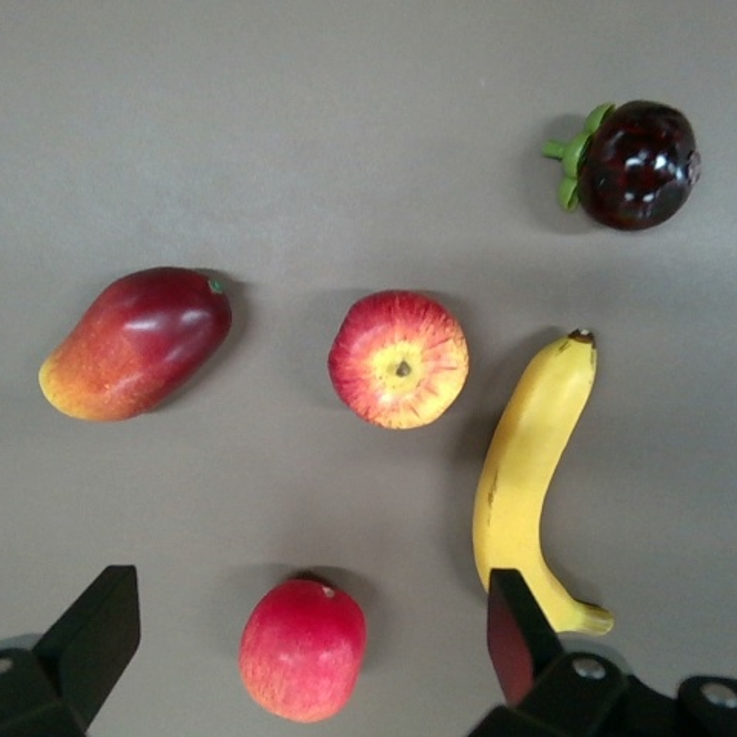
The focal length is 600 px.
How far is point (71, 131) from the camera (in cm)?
34.9
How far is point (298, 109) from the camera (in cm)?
33.6
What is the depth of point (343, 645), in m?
0.34
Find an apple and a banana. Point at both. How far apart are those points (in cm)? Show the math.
Apple: at (398, 356), depth ~ 29.6 cm
Banana: at (545, 407), depth ~ 32.1 cm
Offset in the image plane ~ 8.6 cm
Depth offset = 32.1 - 29.6 = 2.5 cm
Total distance = sqrt(offset in the image plane**2 + depth offset**2) = sqrt(8.6**2 + 2.5**2) = 9.0 cm
